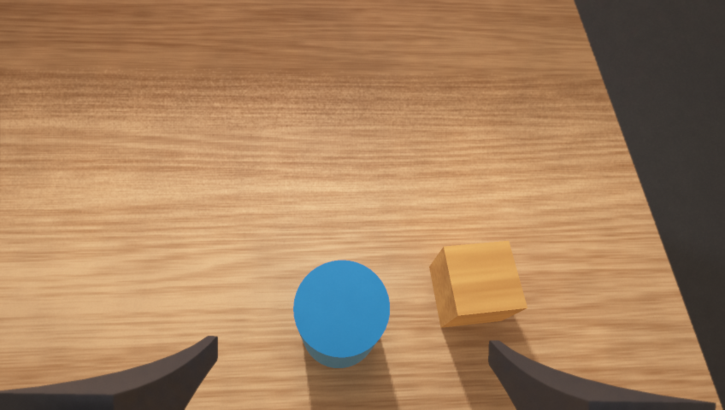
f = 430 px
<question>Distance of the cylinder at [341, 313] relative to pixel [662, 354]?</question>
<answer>19.9 cm</answer>
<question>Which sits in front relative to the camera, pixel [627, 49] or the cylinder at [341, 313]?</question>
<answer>the cylinder at [341, 313]</answer>
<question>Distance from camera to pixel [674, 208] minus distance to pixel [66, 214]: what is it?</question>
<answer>78.4 cm</answer>
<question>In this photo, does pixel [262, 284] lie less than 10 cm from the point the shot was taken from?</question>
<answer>no</answer>
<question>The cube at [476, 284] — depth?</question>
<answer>22.2 cm</answer>
